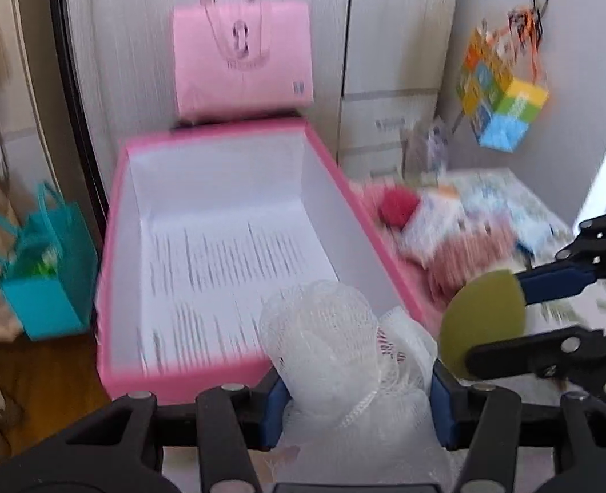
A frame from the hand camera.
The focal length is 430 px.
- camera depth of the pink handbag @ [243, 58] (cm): 88.7
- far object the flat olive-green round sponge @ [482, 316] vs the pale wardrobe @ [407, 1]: pale wardrobe
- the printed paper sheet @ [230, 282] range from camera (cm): 42.1
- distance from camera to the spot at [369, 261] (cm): 33.2
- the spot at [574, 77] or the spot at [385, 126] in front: spot at [574, 77]
